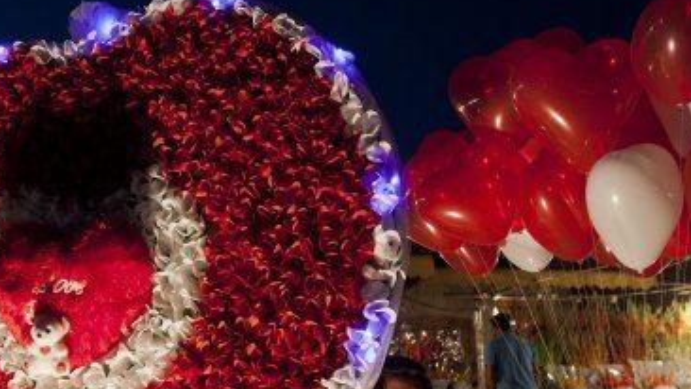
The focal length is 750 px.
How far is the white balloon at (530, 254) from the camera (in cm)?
470.3
